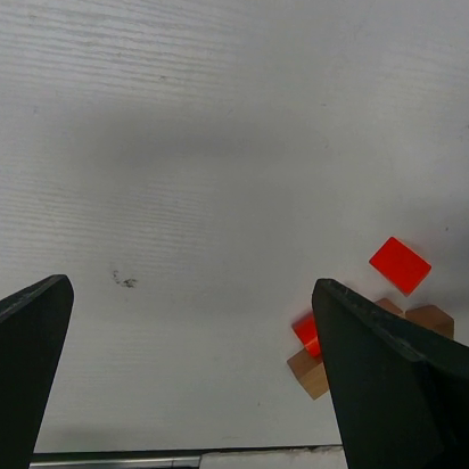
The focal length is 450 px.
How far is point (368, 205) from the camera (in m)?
0.31
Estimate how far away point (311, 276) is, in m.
0.32
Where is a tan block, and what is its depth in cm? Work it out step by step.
Location: (307, 368)
Edges: (298, 353), (325, 393)
Apparent span = sqrt((325 - 298)^2 + (393 - 353)^2) = 48 px
Actual span: about 3.3 cm
Depth = focal length * actual span / apparent span = 450 * 3.3 / 48 = 30.9 cm
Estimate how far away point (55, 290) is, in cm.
13.6
